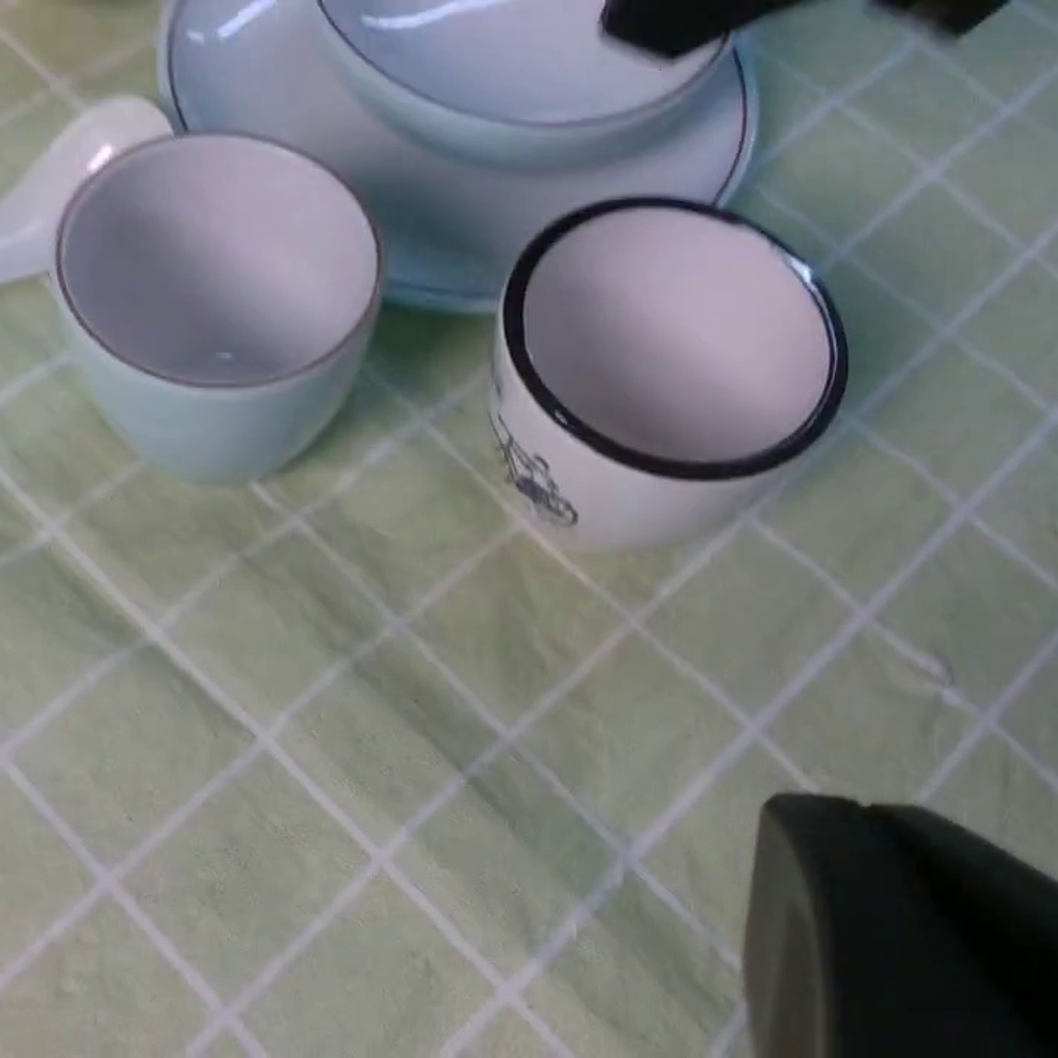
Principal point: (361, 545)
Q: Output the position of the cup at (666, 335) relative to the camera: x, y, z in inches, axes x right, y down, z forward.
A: (3.0, -2.0, 12.9)
